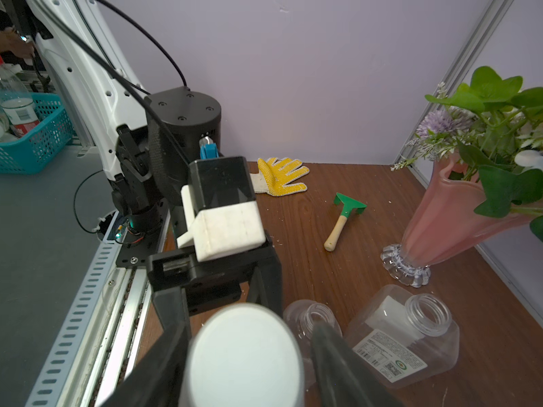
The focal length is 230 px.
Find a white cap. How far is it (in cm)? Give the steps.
Position in the image: (245, 365)
Edge pixels: (188, 355), (300, 355)
Size in pixels = 300 - 188 = 112 px
Actual size ≈ 3.6 cm
Distance from the camera = focal length * actual size / size in pixels = 230 * 3.6 / 112 = 7.4 cm
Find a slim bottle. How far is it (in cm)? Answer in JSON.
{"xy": [14, 99], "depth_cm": 59.6}
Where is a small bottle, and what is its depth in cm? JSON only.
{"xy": [403, 332], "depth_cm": 26.4}
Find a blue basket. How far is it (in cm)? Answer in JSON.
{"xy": [23, 156], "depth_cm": 57.9}
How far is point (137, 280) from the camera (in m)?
0.434
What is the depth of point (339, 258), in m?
0.489
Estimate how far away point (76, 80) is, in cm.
30.0
